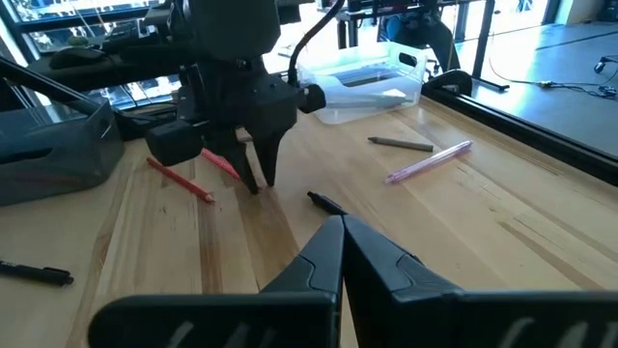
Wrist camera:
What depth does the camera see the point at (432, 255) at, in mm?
about 267mm
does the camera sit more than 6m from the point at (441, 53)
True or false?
false
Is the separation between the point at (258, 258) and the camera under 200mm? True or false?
false
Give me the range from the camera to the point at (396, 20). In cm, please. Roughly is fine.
about 294cm
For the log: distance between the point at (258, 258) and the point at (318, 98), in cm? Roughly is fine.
about 16cm
